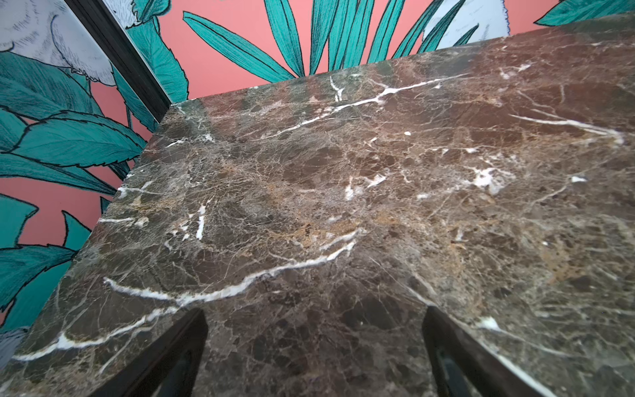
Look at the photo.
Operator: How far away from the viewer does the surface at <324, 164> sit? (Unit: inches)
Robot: I'd estimate 9.4 inches.
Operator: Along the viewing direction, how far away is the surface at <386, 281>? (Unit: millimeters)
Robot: I'd estimate 159 millimeters.
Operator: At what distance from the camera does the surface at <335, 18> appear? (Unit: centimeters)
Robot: Maybe 34.5 centimeters.
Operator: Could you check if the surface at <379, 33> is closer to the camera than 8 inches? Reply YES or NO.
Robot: NO
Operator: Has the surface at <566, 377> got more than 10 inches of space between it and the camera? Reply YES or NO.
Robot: NO
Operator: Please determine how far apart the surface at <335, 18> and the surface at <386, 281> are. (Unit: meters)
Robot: Roughly 0.362 meters in a straight line.
